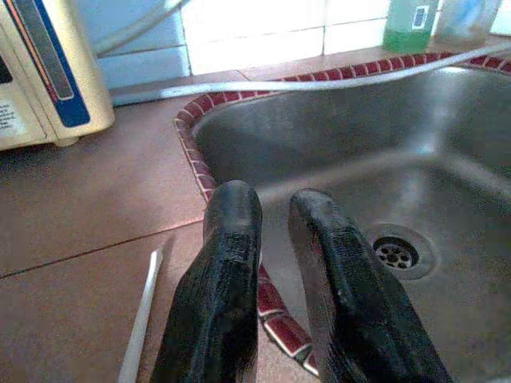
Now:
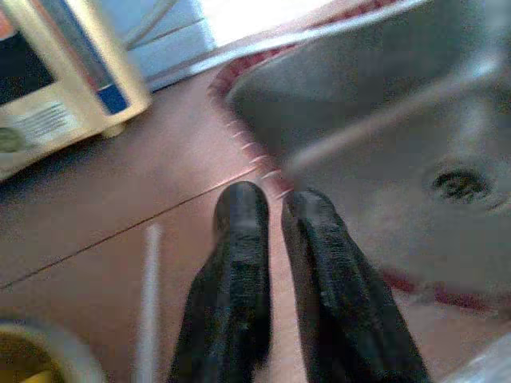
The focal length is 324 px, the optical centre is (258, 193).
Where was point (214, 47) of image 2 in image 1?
[189, 74]
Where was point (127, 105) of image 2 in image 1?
[87, 120]
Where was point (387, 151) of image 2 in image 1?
hidden
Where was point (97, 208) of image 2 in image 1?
[30, 227]
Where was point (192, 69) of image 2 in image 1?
[163, 93]
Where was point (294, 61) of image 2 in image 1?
[263, 106]
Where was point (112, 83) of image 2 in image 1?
[76, 95]
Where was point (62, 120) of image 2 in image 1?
[9, 122]
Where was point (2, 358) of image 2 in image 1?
out of view
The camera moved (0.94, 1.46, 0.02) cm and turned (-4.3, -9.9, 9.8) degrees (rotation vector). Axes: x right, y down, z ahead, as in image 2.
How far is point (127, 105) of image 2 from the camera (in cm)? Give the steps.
Match in image 1: (87, 120)
Lens distortion: small
Without the rotation = (87, 120) rotated by (4.3, 9.9, -9.8) degrees = (140, 125)
Disparity in y = 125 - 105 = 20 px
Pixels from centre = 125 - 193 = -68 px
Depth = (focal length * move down - pixels from centre * move ahead) / disparity = (324 * 1.46 - (-68) * 0.02) / 20 = (473.04 - (-1.36)) / 20 = 474.4 / 20 = 23.7 cm
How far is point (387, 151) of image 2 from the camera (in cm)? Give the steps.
Match in image 1: hidden, so can't triangulate
Depth: about 38.7 cm
